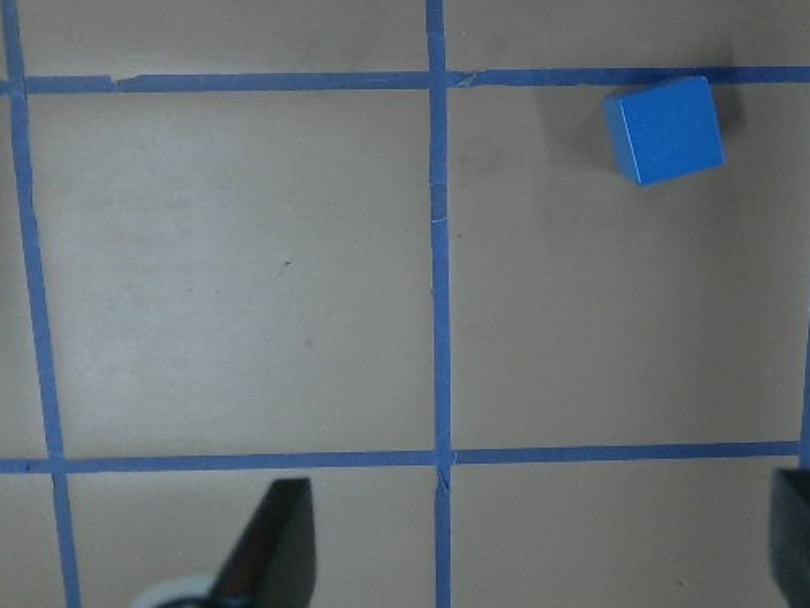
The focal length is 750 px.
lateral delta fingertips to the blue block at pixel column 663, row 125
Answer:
Right by 0.085 m
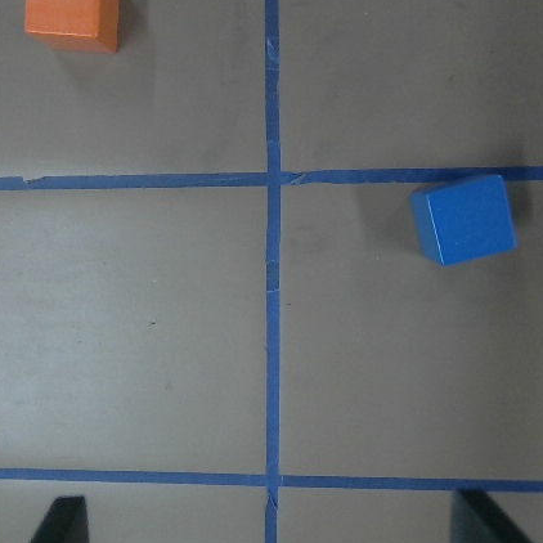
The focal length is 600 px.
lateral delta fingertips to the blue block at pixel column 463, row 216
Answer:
Right by 0.144 m
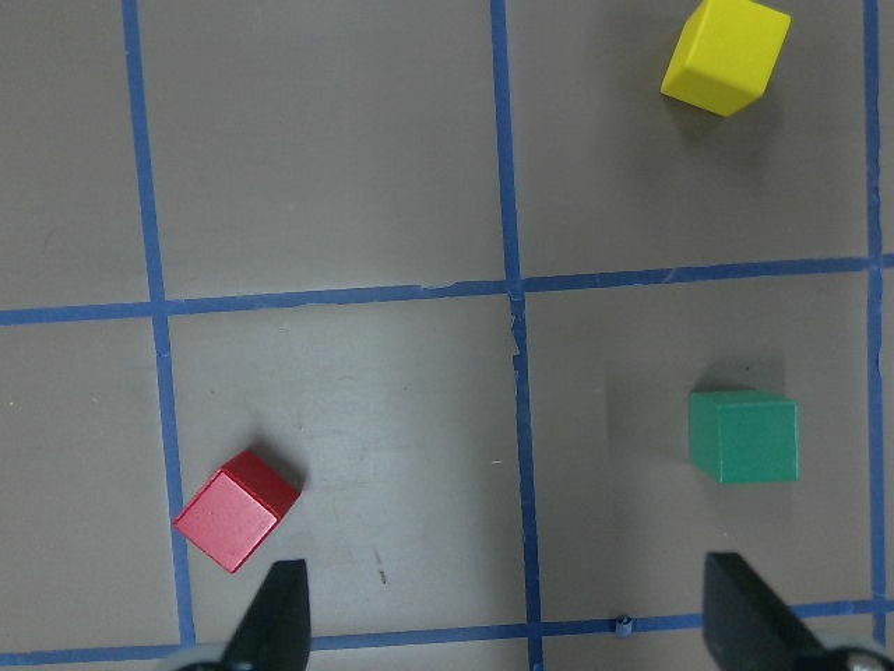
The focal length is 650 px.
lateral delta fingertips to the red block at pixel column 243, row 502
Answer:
Left by 0.140 m
